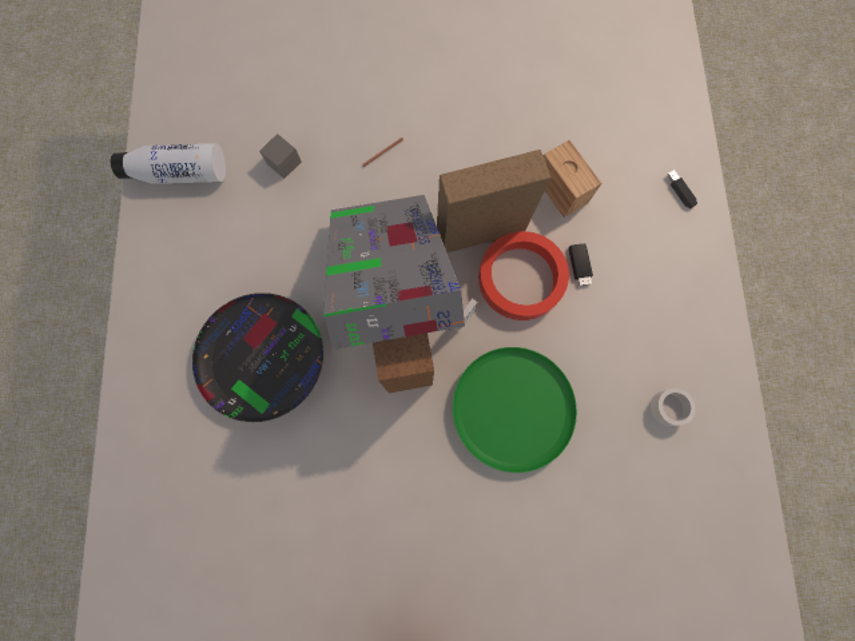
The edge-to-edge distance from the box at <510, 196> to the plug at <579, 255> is 55 mm.
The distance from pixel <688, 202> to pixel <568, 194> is 158 mm.
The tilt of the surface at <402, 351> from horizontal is 0 deg.
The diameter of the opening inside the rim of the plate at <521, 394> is 133 mm.
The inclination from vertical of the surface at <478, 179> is 90 deg.
